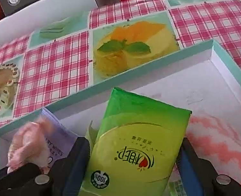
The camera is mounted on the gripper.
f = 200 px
Please tell me whether the green tissue pack located at (136, 149) or the point at (88, 28) is farther from the camera. Answer: point at (88, 28)
Please tell me whether the point at (66, 85) or the pink-and-white fluffy cloth located at (239, 159) is farther from the camera. Answer: point at (66, 85)
Please tell me whether the point at (200, 54) or the point at (104, 41) is farther from the camera. Answer: point at (104, 41)
Please tell me whether the point at (107, 67) or the point at (1, 8) is farther from the camera. Answer: point at (1, 8)
Compute the norm of the vector from the green tissue pack located at (136, 149) to the pink-and-white fluffy cloth located at (239, 159). (in inches) Number only. Answer: 2.4
